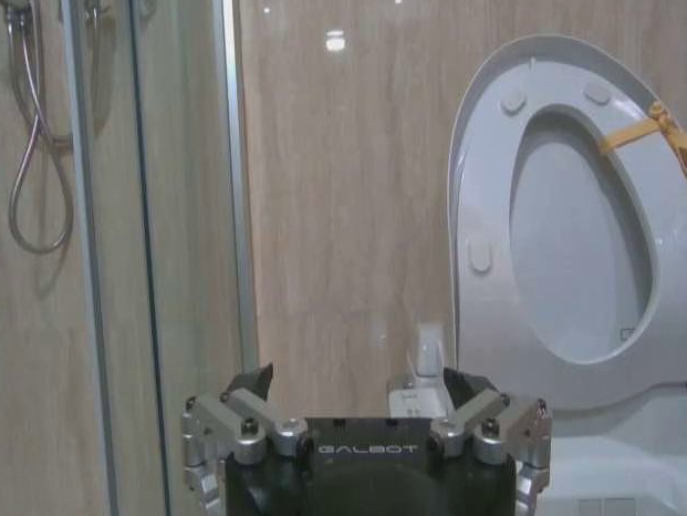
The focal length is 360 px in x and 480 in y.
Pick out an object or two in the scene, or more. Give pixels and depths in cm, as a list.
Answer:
- raised lid [490, 260]: 51.0 cm

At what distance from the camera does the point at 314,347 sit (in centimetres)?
83.2

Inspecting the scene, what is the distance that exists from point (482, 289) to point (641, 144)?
0.309 m

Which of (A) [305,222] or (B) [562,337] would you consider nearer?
(B) [562,337]

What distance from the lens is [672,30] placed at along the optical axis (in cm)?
82.1

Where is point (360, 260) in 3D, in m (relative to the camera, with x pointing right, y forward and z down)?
(0.036, 0.835, 0.004)

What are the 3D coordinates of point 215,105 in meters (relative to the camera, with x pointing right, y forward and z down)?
(-0.274, 0.760, -0.242)

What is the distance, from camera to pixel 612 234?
0.573 metres

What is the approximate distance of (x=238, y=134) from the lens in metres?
0.796

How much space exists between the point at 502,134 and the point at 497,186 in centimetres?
7.0

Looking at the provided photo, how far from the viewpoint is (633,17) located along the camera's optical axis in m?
0.824

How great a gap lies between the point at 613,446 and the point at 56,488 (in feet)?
3.899

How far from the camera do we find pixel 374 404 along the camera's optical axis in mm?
826

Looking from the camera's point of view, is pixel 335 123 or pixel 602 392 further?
pixel 335 123

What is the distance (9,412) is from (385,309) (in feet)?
3.116

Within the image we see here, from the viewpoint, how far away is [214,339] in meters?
0.712

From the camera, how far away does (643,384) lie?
480 mm

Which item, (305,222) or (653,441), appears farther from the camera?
(305,222)
